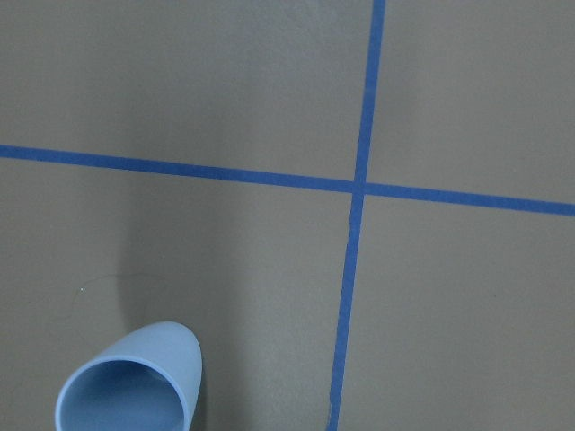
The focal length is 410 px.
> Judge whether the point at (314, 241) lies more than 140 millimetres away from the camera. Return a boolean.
true
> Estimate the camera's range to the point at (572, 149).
350 millimetres
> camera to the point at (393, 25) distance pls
341 millimetres
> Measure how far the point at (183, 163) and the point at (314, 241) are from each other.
127 millimetres
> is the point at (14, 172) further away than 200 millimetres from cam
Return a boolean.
true
